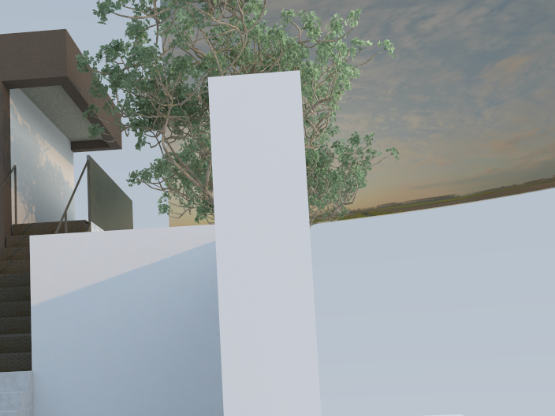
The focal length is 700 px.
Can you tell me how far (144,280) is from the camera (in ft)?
24.8

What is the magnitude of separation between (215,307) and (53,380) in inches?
77.1

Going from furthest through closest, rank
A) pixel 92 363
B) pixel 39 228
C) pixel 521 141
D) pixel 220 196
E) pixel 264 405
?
1. pixel 521 141
2. pixel 39 228
3. pixel 92 363
4. pixel 220 196
5. pixel 264 405

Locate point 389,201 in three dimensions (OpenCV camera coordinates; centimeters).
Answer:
(326, -17, 2087)

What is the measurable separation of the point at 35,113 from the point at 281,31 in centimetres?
515

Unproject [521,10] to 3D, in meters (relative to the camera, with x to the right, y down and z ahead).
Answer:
(6.52, -5.25, 19.92)

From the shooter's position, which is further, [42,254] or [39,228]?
[39,228]

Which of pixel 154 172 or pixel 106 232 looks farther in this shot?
pixel 154 172

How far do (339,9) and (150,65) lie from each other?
1466cm

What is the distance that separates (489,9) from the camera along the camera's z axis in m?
20.4

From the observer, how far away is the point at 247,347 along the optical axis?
346 centimetres

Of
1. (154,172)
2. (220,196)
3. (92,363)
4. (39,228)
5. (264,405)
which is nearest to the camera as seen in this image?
(264,405)

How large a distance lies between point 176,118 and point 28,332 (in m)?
3.54

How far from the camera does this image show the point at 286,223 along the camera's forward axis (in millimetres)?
3595

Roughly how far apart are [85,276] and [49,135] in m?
5.61

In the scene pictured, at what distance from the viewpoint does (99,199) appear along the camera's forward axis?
36.1ft

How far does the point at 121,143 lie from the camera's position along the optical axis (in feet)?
45.4

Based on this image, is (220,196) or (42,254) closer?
(220,196)

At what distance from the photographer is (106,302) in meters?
7.51

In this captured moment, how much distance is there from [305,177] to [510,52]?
17.9 metres

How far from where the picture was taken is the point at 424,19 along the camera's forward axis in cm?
2139

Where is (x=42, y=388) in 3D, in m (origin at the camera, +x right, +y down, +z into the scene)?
(-2.57, 1.97, 7.31)

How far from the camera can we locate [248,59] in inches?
364
